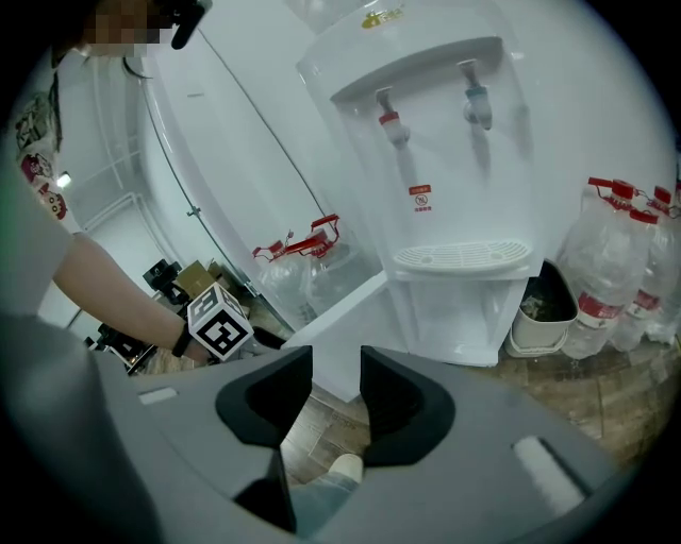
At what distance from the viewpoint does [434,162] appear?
189 millimetres

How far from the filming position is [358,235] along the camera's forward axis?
1.972 ft

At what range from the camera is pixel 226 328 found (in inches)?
7.09

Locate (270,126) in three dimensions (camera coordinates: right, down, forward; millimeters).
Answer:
(-260, -528, 459)

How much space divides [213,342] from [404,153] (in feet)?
1.246

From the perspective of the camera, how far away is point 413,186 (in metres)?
0.227

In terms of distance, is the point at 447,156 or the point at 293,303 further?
the point at 293,303

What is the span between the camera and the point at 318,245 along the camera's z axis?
1.466 feet

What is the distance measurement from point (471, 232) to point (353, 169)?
0.713 ft

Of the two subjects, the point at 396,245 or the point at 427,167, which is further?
the point at 396,245

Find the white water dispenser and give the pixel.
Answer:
[448, 159]

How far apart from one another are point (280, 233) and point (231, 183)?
33.7cm

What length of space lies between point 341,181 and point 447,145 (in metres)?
0.388

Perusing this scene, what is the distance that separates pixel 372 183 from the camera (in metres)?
0.238

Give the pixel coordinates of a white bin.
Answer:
(543, 313)

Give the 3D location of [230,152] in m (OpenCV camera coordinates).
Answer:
(-0.522, -0.548, 0.577)

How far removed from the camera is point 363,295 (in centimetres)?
35.0

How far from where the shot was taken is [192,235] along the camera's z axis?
155.5 cm

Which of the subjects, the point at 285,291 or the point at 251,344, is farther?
the point at 285,291
